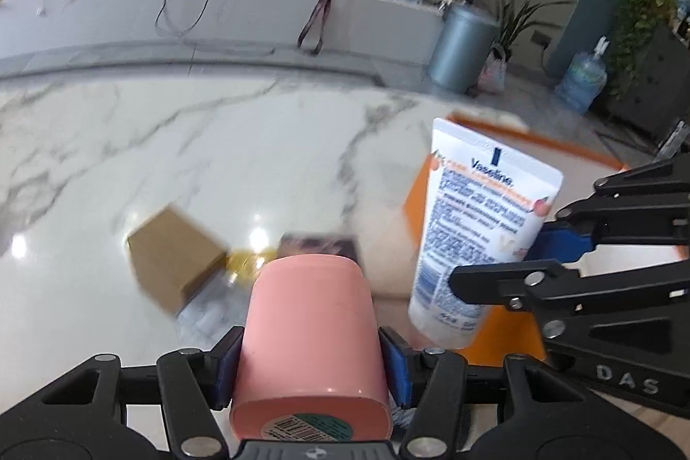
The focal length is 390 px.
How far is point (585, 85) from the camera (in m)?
1.88
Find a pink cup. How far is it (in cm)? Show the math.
Location: (310, 338)
Endpoints: (241, 348), (380, 347)
Apparent size = √((380 − 241)² + (348 − 347)²) = 139 px
True size ≈ 4.3 cm
Distance = focal length × true size / apparent size = 390 × 4.3 / 139 = 12.1 cm
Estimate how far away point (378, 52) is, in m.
1.63
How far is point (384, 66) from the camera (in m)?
1.61
